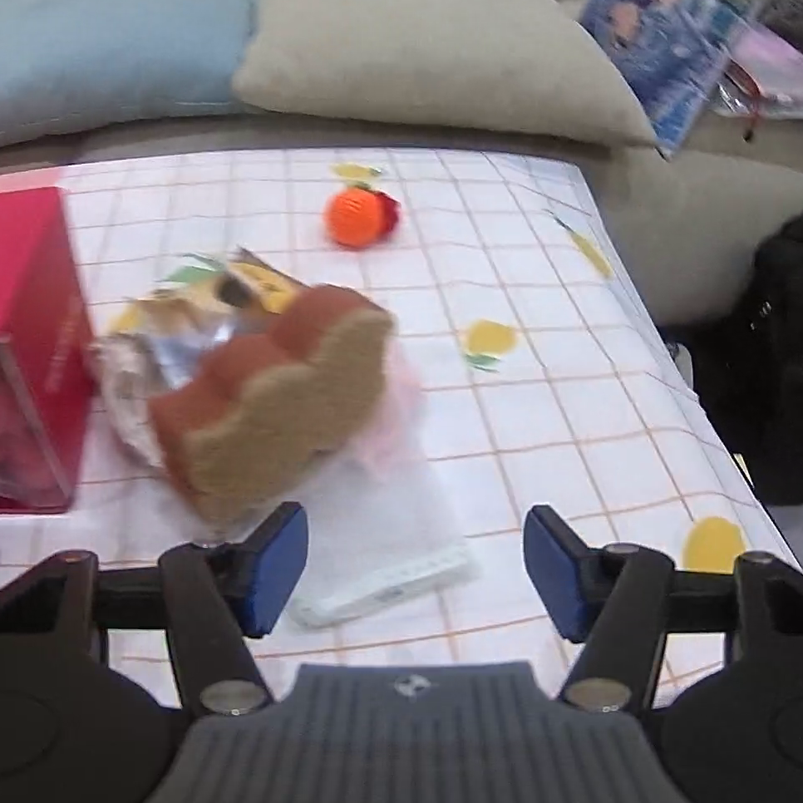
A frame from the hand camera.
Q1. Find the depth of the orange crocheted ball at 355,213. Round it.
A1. Maybe 0.44 metres.

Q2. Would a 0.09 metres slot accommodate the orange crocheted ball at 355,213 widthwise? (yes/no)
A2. Yes.

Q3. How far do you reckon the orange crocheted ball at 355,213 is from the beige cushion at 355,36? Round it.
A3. Estimated: 0.24 metres.

